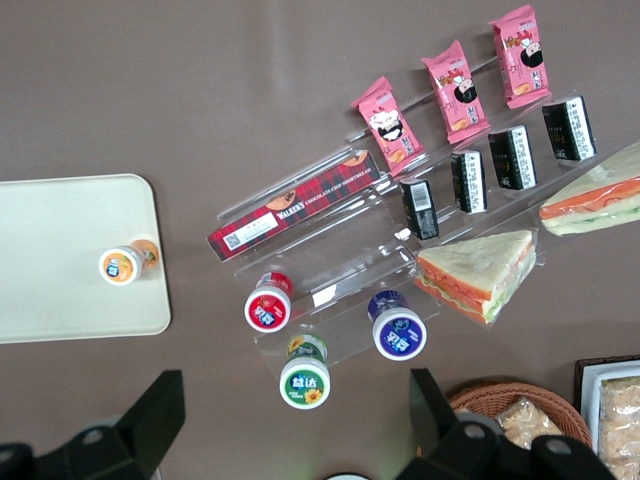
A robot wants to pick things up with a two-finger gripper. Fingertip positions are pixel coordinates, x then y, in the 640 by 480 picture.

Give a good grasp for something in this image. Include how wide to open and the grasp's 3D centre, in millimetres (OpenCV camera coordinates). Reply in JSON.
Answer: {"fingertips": [[397, 212], [436, 202]], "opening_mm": 51, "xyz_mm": [118, -42, 492]}

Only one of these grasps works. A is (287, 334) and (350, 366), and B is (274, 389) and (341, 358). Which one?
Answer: B

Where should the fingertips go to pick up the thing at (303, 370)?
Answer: [[273, 369], [338, 374]]

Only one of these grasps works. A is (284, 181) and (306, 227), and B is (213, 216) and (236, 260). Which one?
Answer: A

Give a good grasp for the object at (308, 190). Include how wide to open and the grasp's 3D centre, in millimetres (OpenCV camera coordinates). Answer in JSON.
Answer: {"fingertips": [[281, 183], [305, 226]], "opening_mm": 65, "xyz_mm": [-41, -48, 525]}

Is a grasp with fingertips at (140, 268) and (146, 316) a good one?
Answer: No

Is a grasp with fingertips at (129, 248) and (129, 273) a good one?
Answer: No

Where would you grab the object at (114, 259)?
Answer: [[116, 239], [141, 282]]

